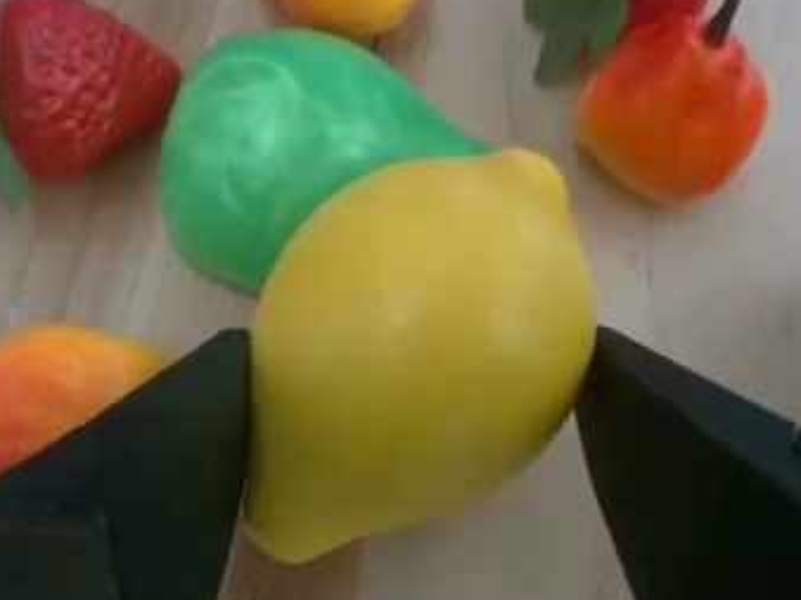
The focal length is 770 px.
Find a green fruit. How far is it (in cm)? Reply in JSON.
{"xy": [280, 152], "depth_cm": 11.7}
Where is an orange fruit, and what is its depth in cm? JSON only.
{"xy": [43, 387], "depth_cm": 9.5}
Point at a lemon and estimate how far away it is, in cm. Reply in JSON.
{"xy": [418, 354], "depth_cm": 8.5}
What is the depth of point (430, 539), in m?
0.12
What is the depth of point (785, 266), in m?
0.14
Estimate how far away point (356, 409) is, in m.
0.09
